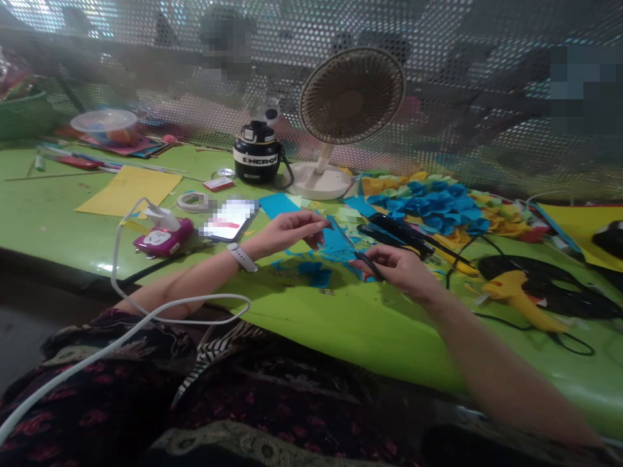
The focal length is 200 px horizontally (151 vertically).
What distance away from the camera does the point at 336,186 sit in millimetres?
552

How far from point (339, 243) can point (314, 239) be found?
137mm

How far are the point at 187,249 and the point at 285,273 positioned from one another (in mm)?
187

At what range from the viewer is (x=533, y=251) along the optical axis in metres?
0.563

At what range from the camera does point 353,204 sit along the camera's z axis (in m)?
0.550

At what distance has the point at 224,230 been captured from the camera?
0.379 meters

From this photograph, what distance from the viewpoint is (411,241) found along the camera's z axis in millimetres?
442

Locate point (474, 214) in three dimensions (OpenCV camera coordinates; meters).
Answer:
(0.350, -0.056, 0.523)

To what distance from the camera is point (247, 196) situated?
476 mm

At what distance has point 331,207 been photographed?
52.6 centimetres

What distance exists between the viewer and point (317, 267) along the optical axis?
349 mm

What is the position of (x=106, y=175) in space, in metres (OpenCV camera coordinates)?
(-0.522, -0.197, 0.429)

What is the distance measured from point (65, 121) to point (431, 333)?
1.137 m

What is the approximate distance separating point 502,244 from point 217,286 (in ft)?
2.144

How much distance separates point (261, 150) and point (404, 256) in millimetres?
412

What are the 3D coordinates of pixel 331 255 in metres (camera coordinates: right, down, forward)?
(0.035, 0.055, 0.403)

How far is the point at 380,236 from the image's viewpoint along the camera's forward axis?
1.530 ft

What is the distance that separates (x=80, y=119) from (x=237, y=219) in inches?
23.58
